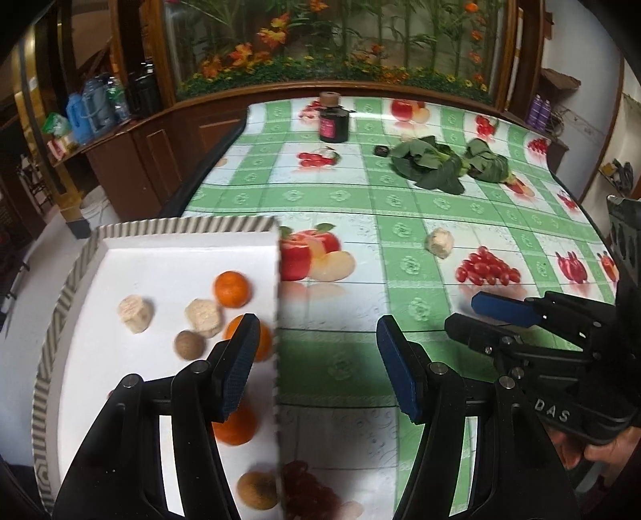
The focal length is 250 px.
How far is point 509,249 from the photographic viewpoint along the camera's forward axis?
0.240 m

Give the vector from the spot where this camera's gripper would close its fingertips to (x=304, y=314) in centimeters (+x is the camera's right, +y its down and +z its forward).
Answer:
(-1.0, 0.9, 6.8)

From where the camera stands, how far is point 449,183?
1.040 ft

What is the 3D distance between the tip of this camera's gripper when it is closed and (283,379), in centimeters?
6.5

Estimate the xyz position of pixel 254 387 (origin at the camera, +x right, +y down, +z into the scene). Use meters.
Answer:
(-0.044, 0.088, 0.154)

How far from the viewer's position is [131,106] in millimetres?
812

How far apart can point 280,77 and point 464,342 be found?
1243 millimetres

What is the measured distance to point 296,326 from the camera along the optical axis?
0.192 metres

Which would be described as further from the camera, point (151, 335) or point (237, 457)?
point (151, 335)

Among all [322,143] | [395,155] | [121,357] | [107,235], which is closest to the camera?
[121,357]

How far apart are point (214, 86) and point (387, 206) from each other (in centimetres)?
117.3

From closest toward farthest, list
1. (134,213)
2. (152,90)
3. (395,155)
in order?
(395,155), (152,90), (134,213)

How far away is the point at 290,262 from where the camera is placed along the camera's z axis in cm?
23.4

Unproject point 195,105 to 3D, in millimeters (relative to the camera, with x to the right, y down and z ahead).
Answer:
(-608, -776, 937)

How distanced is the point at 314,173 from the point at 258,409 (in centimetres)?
29.9

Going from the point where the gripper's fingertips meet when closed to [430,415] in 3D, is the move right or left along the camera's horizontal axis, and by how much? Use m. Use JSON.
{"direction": "right", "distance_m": 0.036}

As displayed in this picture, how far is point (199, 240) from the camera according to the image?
0.227m

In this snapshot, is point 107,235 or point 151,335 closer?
point 151,335

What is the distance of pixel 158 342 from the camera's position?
0.549 ft

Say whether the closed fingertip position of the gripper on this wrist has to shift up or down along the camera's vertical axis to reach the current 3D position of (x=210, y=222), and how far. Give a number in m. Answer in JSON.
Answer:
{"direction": "up", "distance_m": 0.072}

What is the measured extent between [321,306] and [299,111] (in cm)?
44.6

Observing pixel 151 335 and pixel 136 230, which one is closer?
pixel 151 335

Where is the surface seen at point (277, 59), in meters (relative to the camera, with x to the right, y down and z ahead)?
(-0.191, -0.970, 0.881)

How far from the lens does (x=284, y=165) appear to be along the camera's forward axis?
0.353 metres

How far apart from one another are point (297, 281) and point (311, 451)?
0.142m

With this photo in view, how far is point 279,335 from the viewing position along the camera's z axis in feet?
0.613

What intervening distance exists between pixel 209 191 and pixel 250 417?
0.958ft
